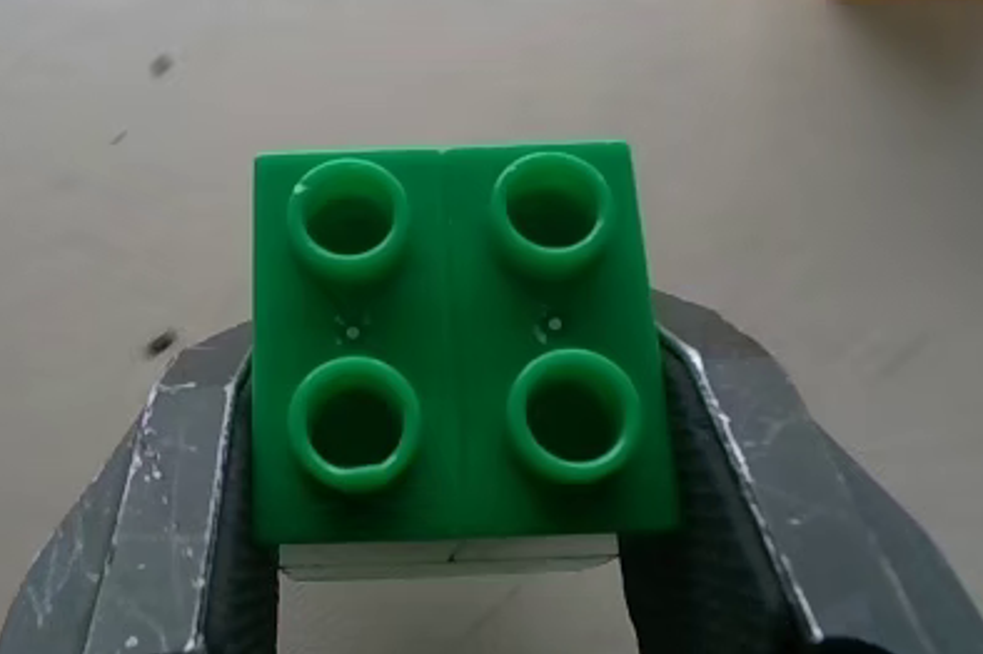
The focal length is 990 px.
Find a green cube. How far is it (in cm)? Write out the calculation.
Location: (460, 378)
Edge pixels: (254, 350), (653, 337)
Size in the image = √((653 - 254)² + (350 - 337)²) = 399 px
Actual size ≈ 3.1 cm
Depth = focal length × actual size / size in the image = 990 × 3.1 / 399 = 7.7 cm
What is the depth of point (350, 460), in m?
0.077
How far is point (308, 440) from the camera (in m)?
0.073
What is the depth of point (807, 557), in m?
0.060
